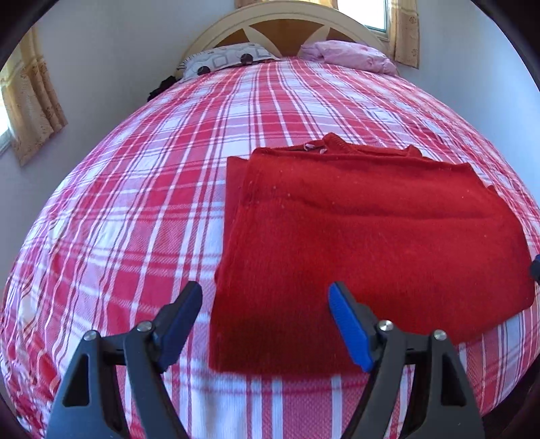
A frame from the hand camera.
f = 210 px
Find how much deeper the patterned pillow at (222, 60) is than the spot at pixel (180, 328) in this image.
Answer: 810 mm.
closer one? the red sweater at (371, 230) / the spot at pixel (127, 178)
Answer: The red sweater at (371, 230).
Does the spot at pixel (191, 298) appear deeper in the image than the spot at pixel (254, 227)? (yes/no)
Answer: No.
